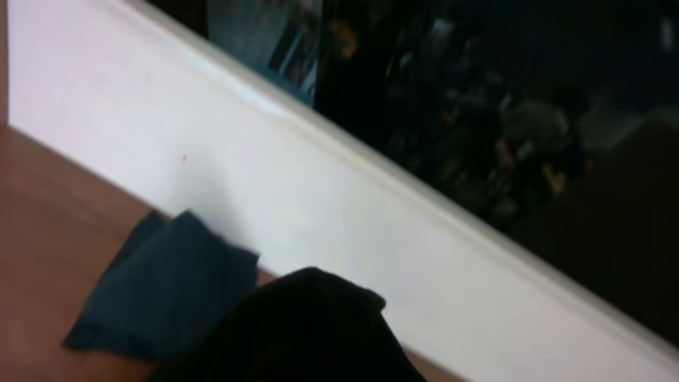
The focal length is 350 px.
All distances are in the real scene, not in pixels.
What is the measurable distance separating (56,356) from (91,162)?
15.31 inches

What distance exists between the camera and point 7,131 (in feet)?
2.30

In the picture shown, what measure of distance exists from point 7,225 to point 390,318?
77.0cm

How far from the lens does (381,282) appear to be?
0.76m

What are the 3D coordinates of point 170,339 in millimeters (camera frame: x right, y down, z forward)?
(-267, 229, 531)

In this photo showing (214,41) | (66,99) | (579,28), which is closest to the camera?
(579,28)

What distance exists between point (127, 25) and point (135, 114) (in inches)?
6.14

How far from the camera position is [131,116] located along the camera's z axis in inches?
25.51

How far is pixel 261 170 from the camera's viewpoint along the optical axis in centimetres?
66.1

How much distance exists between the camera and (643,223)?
652 millimetres

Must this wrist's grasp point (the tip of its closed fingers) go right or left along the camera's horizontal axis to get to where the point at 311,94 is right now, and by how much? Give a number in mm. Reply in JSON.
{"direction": "left", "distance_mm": 53}

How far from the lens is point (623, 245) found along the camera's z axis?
26.84 inches

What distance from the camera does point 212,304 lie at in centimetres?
60.8

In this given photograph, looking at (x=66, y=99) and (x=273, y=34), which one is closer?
(x=273, y=34)

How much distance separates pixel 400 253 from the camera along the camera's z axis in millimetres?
710

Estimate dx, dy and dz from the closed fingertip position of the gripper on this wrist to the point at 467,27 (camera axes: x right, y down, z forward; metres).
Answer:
(0.196, -0.290, 0.438)

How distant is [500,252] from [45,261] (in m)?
0.82

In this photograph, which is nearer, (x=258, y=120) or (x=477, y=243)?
(x=258, y=120)

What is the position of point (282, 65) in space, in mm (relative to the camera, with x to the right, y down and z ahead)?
(-101, -215, 585)

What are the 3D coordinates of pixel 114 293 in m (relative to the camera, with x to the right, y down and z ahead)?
(-0.352, 0.157, 0.526)

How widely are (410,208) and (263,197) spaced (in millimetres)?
290

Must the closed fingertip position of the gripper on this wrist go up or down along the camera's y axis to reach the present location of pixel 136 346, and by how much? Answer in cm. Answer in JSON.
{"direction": "down", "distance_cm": 20.9}

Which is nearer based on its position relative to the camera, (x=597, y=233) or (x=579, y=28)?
(x=579, y=28)

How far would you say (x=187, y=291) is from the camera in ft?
1.94

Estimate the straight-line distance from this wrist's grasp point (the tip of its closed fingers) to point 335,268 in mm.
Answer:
683

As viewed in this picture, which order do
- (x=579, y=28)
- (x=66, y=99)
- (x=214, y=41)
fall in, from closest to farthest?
(x=579, y=28), (x=214, y=41), (x=66, y=99)

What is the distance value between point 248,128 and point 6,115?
20.09 inches
